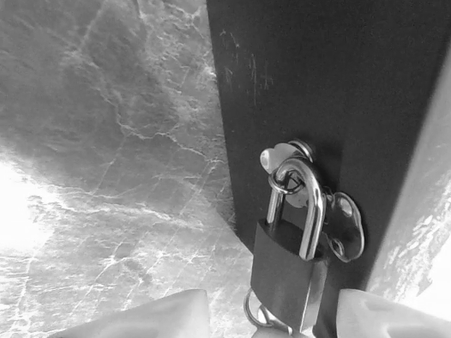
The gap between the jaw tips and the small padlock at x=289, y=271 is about 1.1 cm.
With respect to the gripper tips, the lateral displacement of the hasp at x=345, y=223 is 1.9 cm right.
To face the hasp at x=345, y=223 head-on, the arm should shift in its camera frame up.
